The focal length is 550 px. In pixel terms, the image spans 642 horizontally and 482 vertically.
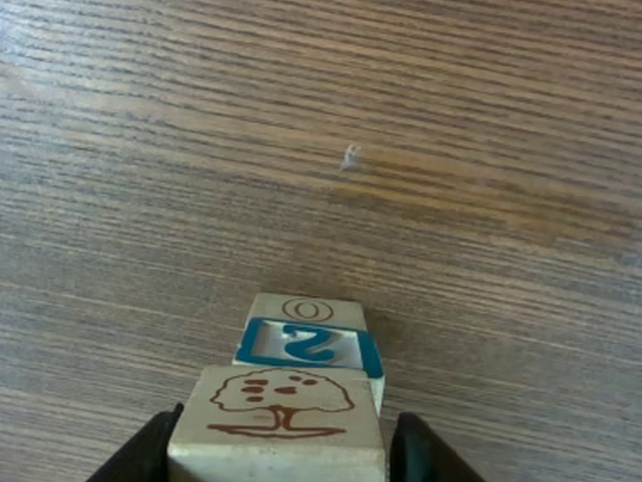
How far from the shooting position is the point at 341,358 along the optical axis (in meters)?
0.117

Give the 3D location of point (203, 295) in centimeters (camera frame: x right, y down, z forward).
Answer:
(-3.5, 1.6, 16.4)

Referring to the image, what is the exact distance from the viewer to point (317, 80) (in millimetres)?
154

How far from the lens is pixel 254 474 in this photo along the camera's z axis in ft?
0.250

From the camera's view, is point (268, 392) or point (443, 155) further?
point (443, 155)

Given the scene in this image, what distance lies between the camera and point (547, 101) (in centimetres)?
15.5

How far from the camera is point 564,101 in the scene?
0.510 ft

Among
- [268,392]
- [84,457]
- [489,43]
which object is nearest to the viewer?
[268,392]

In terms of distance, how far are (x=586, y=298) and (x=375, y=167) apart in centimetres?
7.3

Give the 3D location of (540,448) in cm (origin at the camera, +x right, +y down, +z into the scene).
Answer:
(6.7, 6.4, 17.3)

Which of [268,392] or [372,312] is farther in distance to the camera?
[372,312]

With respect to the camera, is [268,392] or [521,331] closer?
[268,392]

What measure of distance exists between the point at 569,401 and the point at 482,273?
0.048m

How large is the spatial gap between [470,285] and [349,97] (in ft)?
0.211

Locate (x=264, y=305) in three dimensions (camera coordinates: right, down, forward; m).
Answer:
(-0.015, 0.018, 0.151)

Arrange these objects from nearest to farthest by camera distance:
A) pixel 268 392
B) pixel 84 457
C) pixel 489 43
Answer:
pixel 268 392
pixel 489 43
pixel 84 457

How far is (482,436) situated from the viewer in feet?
0.565

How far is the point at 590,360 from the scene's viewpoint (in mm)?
168

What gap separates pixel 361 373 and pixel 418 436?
0.020 meters

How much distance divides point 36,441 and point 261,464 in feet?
0.433

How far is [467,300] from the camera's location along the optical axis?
16.5 cm

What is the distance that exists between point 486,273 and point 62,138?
0.130 metres

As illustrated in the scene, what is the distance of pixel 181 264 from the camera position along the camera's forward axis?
0.163 metres
